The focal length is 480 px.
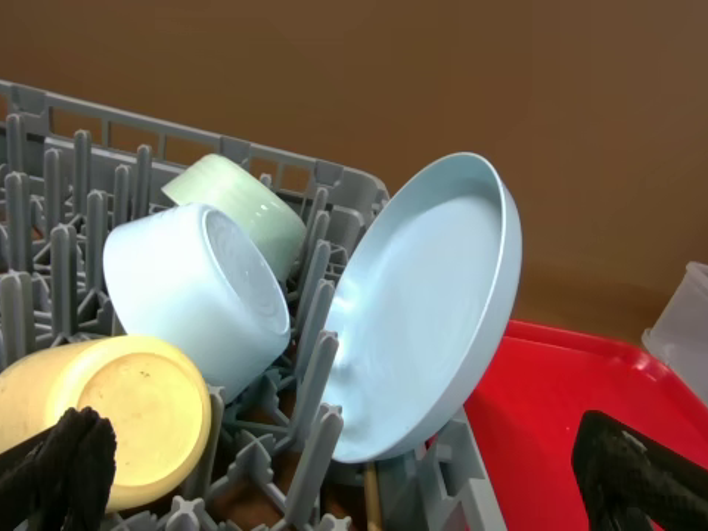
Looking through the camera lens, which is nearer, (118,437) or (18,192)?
(118,437)

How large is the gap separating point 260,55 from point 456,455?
0.474 meters

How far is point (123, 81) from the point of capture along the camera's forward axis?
537 millimetres

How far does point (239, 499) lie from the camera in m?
0.258

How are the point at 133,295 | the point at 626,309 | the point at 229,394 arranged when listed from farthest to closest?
1. the point at 626,309
2. the point at 229,394
3. the point at 133,295

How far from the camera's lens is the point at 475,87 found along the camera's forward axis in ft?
1.847

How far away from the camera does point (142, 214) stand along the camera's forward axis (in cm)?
43.6

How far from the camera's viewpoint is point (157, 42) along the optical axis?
0.519 m

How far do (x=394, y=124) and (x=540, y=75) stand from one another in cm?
17.7

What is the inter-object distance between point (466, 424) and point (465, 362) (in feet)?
0.127

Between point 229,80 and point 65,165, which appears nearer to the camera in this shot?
point 65,165

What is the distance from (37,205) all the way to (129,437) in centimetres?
31.4

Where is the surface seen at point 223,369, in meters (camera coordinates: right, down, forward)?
(-0.065, 0.052, 0.236)

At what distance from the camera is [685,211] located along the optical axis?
66.2 centimetres

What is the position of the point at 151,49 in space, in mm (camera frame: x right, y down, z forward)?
(-224, -239, 522)

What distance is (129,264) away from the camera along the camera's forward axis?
22.5 cm

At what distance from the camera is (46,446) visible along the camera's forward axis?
0.075 metres

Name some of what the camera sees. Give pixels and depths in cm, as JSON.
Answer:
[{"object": "chopstick", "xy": [373, 494], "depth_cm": 26.5}]
